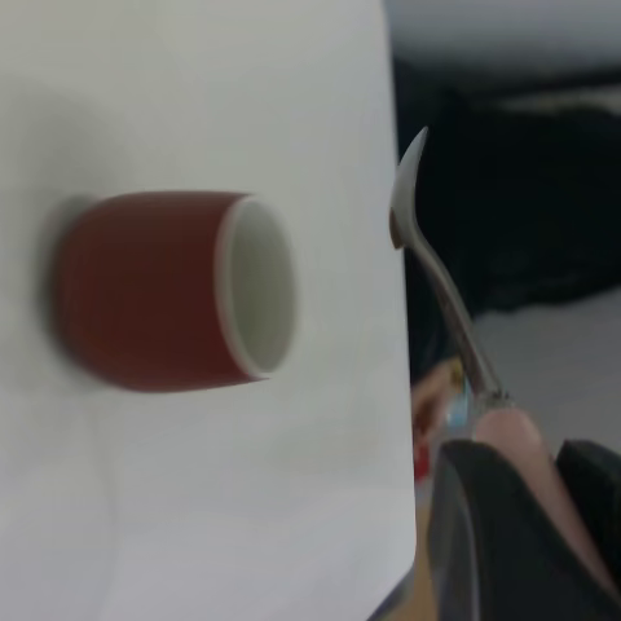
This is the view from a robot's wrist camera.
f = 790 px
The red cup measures 11 centimeters across.
